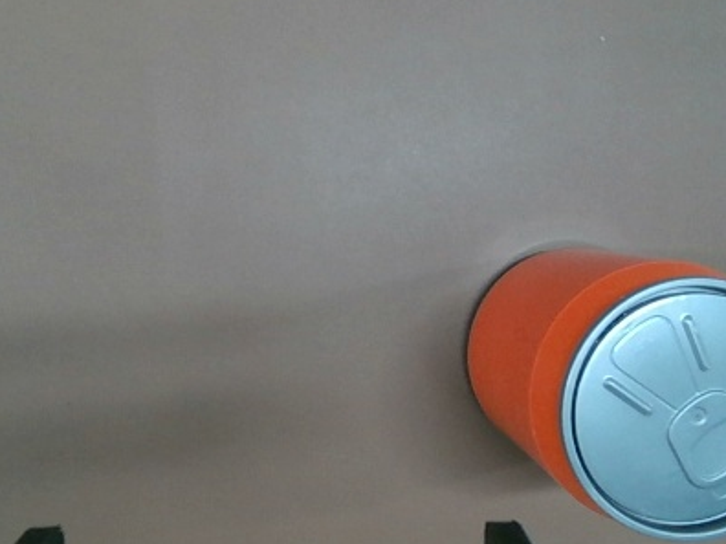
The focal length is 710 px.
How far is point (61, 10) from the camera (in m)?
0.581
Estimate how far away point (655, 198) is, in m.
0.618
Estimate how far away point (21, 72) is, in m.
0.585
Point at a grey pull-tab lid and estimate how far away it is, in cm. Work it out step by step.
Position in the image: (692, 391)
Edges: (693, 279), (693, 537)
Apparent size = 537 - 279 = 258 px
Physical size ≈ 16.2 cm
Distance = focal length * physical size / apparent size = 710 * 16.2 / 258 = 44.6 cm
